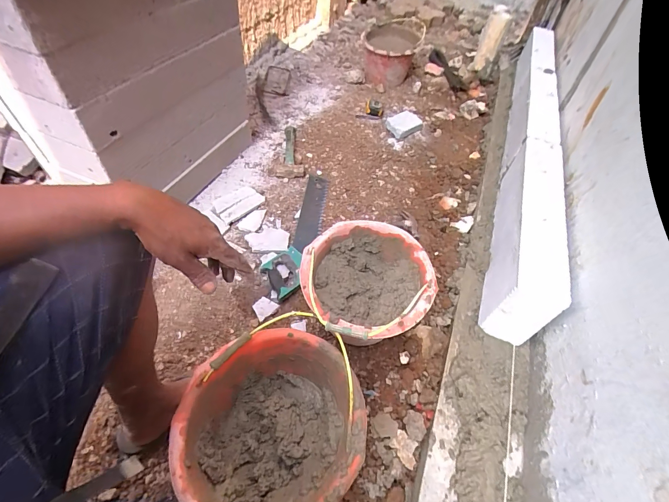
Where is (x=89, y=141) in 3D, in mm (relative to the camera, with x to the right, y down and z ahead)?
(-540, -241, 735)

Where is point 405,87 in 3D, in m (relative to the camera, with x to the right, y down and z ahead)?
(0.385, -0.891, 1.813)

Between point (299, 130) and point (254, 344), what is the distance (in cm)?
106.8

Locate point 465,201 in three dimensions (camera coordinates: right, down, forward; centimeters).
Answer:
(49.0, -18.6, 124.4)

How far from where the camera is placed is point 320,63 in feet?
6.680

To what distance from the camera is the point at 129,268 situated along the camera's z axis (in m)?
0.383

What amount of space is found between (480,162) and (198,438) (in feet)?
4.485

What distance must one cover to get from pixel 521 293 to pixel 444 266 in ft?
1.019

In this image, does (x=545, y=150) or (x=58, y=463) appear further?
(x=545, y=150)

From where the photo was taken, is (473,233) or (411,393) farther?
(473,233)

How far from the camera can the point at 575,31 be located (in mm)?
1479

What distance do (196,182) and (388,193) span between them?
0.675 meters

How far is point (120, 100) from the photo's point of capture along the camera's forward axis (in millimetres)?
774

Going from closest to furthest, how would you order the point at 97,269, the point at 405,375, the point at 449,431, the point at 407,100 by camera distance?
the point at 97,269, the point at 449,431, the point at 405,375, the point at 407,100

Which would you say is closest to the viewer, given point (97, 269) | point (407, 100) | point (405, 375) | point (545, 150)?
point (97, 269)

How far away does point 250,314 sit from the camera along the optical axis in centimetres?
84.9

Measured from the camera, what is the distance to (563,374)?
62.6 cm

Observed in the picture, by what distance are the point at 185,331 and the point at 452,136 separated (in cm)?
136.8

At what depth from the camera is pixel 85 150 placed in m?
0.762

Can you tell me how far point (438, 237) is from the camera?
1.078m

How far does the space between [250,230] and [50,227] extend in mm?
733

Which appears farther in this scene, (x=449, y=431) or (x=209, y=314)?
(x=209, y=314)

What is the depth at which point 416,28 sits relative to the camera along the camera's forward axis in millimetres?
2233
